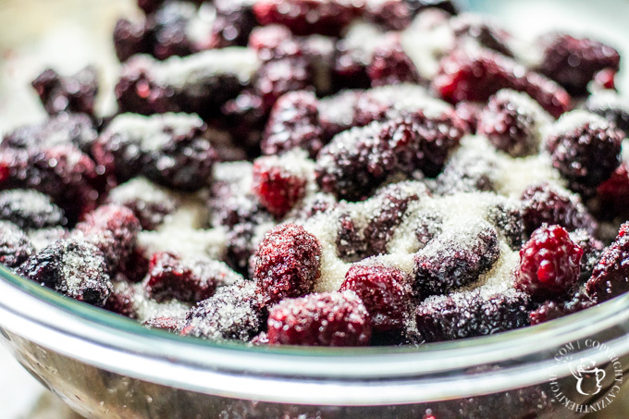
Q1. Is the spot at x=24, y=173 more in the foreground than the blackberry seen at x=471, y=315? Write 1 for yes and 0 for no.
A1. 0

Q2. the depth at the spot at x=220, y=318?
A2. 20.6 cm

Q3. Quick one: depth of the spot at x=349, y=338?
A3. 19.4 cm

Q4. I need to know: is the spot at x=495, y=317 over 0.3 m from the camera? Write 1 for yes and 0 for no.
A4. 0

